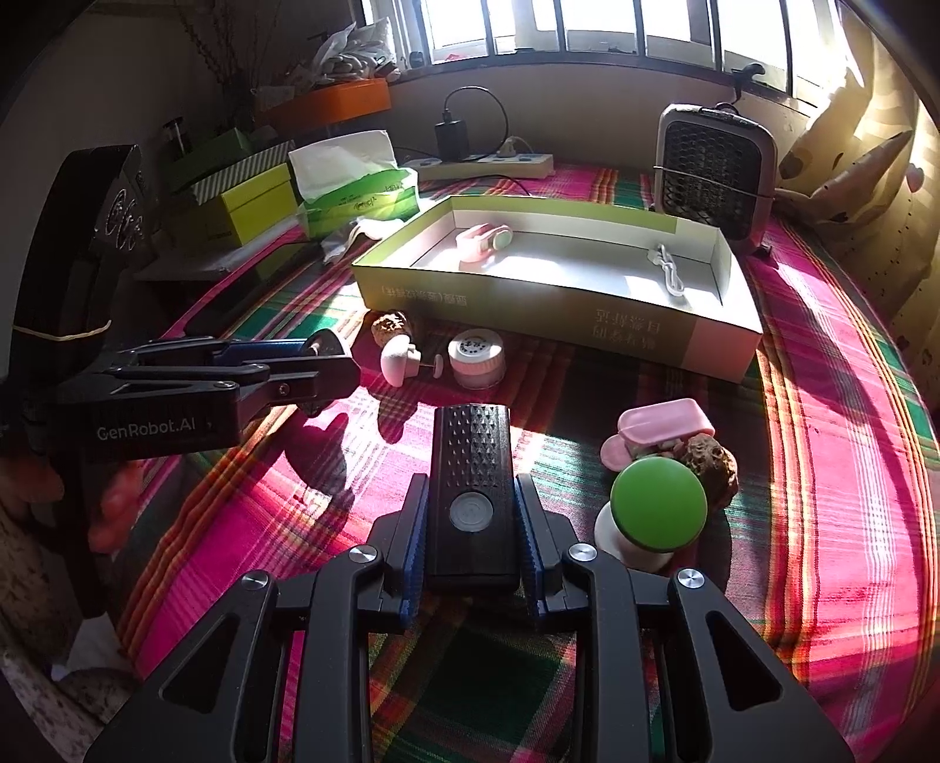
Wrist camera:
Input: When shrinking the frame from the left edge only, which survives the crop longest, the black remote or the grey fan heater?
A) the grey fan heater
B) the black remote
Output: A)
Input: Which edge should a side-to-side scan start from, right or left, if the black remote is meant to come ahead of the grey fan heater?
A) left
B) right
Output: A)
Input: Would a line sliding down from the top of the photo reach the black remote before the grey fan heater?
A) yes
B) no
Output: B)
